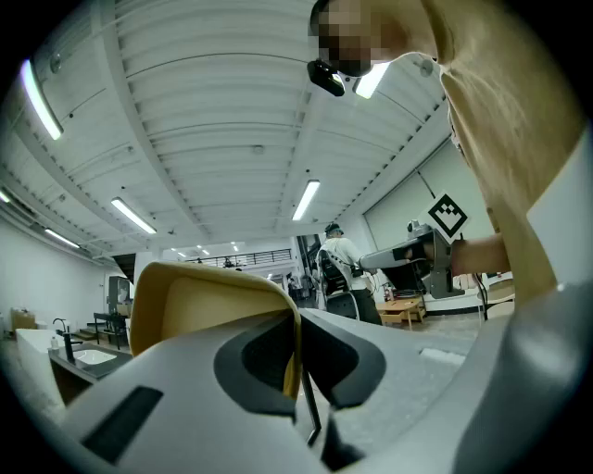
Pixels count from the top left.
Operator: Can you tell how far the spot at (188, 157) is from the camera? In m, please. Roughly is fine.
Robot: Approximately 1.47 meters.
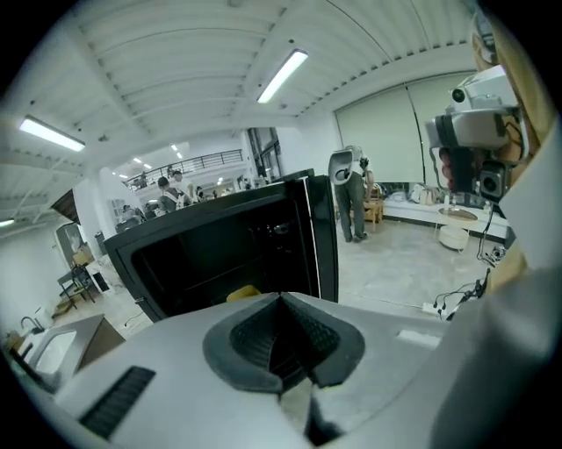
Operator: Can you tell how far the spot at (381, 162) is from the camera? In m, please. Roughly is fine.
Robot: Approximately 2.29 meters.
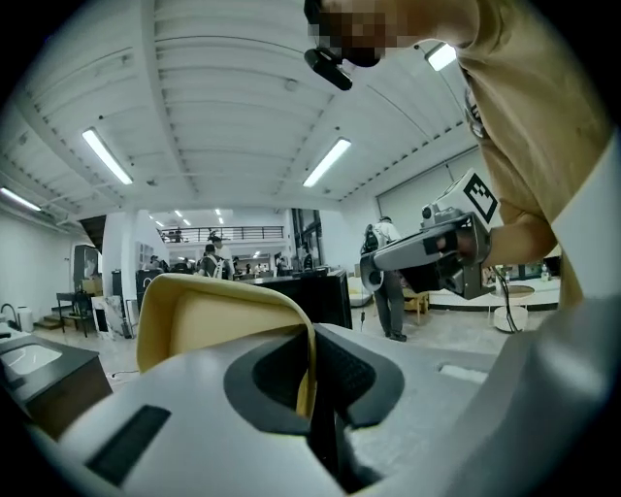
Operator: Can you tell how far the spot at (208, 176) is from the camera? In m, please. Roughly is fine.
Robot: Approximately 2.30 meters.
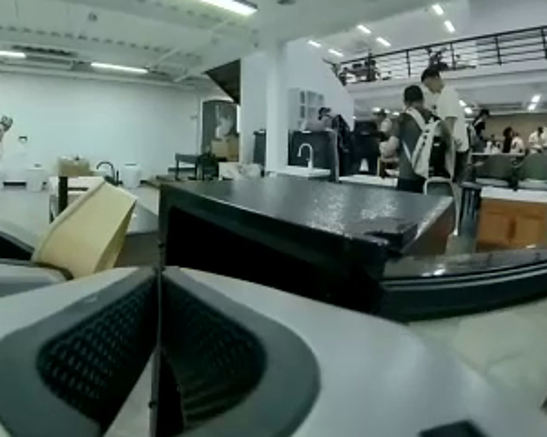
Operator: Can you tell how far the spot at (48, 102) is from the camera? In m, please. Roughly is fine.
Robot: Approximately 3.38 meters.
